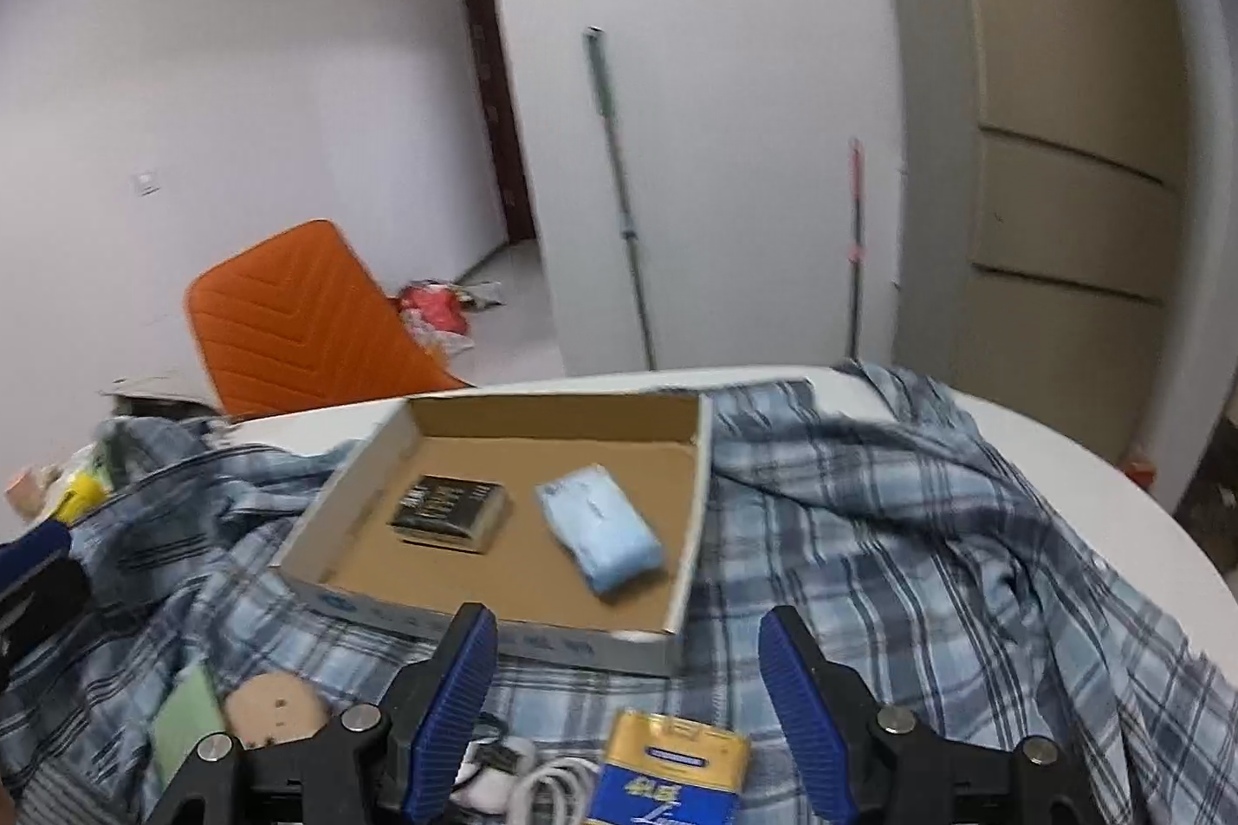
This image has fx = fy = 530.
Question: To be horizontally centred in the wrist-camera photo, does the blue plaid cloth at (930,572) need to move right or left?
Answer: left

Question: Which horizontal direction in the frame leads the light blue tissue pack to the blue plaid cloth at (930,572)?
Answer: right

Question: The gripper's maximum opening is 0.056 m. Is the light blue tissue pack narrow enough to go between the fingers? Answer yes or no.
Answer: yes

